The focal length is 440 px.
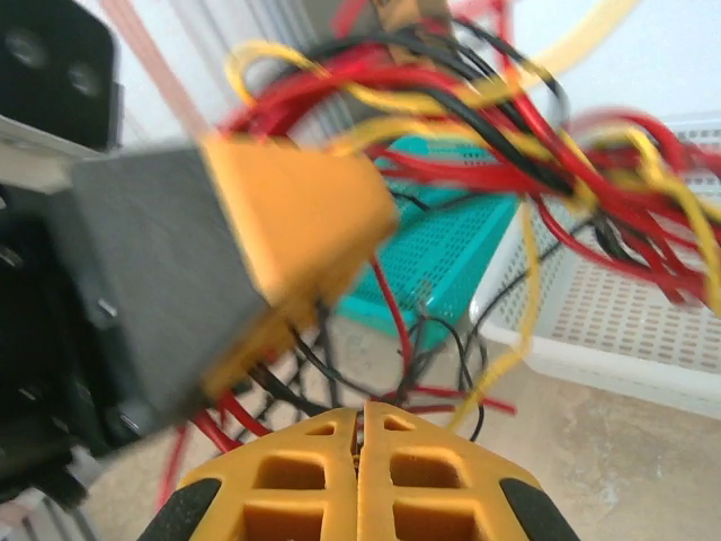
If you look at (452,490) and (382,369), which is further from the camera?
(382,369)

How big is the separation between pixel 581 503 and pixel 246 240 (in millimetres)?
389

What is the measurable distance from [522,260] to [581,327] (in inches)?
3.66

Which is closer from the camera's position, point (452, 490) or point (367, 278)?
point (452, 490)

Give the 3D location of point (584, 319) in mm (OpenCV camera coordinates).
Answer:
(240, 55, 467)

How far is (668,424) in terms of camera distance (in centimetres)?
37.1

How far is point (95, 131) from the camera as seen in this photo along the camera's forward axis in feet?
0.453

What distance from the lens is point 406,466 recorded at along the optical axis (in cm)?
7.2

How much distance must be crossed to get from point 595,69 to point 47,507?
0.937m

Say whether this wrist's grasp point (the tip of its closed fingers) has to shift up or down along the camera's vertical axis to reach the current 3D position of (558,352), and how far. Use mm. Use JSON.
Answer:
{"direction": "down", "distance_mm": 32}

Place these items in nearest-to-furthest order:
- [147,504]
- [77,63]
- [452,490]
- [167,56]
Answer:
[452,490] < [77,63] < [147,504] < [167,56]

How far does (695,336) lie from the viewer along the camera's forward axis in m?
0.409

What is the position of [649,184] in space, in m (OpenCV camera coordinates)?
(0.067, -0.019, 0.101)

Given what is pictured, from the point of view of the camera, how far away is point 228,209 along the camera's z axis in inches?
3.44

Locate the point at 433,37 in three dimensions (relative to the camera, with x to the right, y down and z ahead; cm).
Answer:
(1.8, -5.4, 10.4)

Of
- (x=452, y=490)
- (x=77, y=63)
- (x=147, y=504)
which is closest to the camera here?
(x=452, y=490)

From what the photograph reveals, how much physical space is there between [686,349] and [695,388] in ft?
0.456

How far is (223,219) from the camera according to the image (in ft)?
0.287

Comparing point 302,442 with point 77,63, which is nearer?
point 302,442

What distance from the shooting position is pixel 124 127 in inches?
23.60

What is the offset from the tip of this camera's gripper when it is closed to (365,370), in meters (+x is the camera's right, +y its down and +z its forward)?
(0.009, 0.091, 0.448)

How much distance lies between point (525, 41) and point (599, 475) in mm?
565

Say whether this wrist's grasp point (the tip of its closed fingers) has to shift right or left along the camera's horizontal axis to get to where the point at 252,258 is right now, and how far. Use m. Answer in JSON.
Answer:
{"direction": "left", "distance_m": 0.021}

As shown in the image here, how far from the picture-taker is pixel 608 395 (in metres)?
0.407

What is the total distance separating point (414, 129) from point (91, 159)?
2.87 inches

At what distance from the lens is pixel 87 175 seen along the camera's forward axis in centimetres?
9.3

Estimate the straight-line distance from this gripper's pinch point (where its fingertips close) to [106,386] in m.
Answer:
0.058
